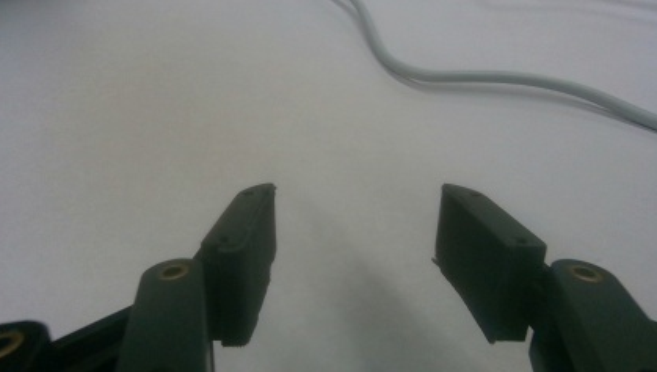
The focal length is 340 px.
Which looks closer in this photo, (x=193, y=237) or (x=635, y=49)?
(x=193, y=237)

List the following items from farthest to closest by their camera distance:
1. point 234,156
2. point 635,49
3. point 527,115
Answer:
point 635,49, point 527,115, point 234,156

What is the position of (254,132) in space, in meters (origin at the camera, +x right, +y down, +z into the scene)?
(-0.042, -0.030, 0.194)

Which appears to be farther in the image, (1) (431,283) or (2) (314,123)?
(2) (314,123)

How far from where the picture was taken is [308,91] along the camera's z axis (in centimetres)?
21.6

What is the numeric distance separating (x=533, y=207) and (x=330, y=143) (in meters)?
0.11

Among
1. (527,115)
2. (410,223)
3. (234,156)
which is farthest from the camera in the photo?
(527,115)

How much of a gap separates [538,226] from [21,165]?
26.6cm

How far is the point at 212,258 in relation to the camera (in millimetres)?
69

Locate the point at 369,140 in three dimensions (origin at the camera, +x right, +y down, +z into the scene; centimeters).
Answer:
(2.3, -2.6, 19.2)

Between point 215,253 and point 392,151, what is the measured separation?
0.445ft

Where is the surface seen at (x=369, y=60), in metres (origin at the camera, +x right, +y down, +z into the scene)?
(0.028, -0.087, 0.237)

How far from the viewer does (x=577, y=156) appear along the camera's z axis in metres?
0.19

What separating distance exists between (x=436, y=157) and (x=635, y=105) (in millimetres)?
135

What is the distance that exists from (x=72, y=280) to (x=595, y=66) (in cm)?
33.1

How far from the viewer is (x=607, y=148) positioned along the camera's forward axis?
0.19 metres

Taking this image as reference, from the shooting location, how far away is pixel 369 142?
191mm

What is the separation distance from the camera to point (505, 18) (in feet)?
0.89

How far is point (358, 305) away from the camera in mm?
139

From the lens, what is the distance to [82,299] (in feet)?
0.46

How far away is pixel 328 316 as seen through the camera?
0.448 ft

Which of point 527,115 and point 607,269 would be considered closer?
point 607,269

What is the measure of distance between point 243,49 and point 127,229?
150 mm
